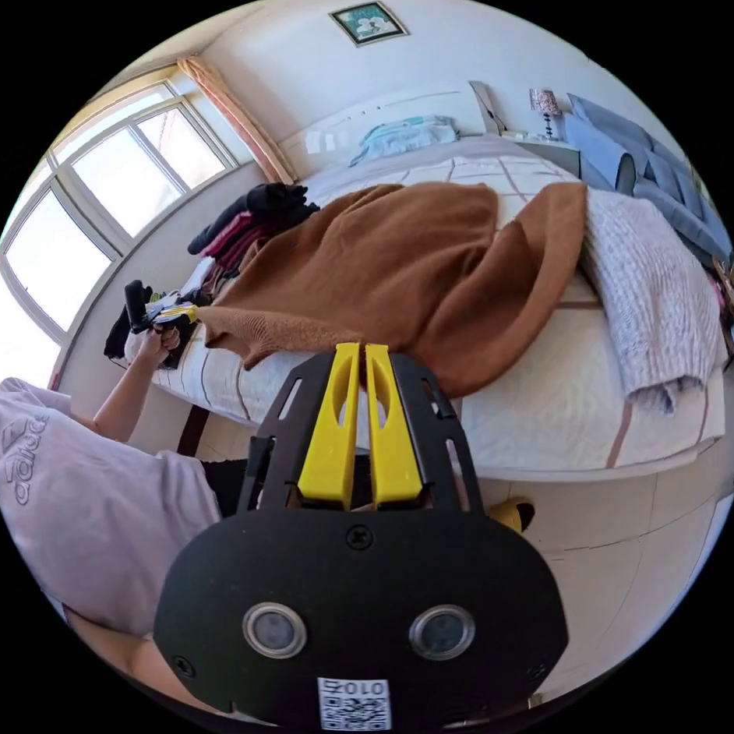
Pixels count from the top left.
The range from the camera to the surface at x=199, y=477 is 29.6 cm.
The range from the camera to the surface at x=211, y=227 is 48.4 cm.
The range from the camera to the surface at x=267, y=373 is 33.8 cm.
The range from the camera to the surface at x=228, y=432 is 120.2 cm.
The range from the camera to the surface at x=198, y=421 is 130.9 cm.
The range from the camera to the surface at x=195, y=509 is 23.6 cm.
